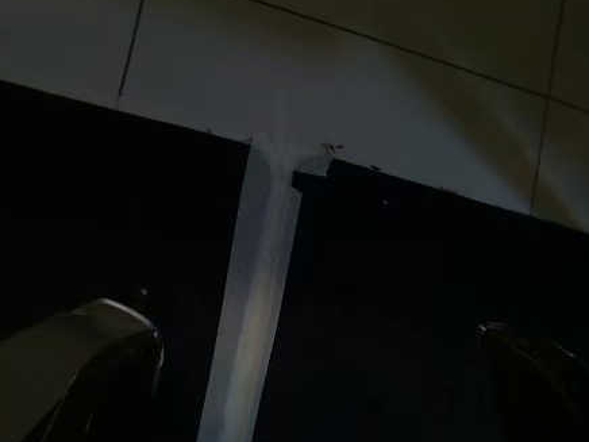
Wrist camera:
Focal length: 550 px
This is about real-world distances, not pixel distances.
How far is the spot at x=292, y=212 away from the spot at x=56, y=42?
32.4 centimetres
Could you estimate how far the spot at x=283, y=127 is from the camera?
67.4 centimetres
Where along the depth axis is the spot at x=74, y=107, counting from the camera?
60.9 centimetres
